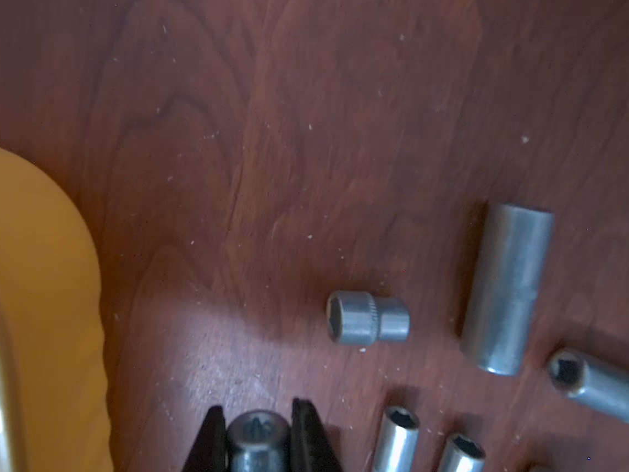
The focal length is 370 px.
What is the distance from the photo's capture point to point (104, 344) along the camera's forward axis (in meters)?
0.125

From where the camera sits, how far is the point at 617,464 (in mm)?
153

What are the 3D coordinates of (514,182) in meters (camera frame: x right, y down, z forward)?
(0.064, -0.017, 0.129)

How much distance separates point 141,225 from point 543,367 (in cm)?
14.7

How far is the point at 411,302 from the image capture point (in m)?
0.134

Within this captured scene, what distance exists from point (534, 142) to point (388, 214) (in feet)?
0.165

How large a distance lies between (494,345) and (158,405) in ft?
0.377

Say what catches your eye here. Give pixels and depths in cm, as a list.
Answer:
- dark socket (261, 450): 7.7 cm
- box wall (29, 236): 7.8 cm

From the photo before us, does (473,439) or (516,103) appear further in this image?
(473,439)

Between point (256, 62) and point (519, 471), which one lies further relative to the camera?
point (519, 471)

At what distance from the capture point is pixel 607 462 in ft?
0.500

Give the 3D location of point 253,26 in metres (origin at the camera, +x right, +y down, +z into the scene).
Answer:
(-0.020, -0.061, 0.111)

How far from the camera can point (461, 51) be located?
0.119 metres

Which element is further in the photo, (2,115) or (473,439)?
(473,439)

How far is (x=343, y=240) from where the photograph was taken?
127 mm

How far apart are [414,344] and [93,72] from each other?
137 mm

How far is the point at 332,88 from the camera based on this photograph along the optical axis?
0.385 feet

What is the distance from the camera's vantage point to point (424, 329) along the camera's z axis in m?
0.136
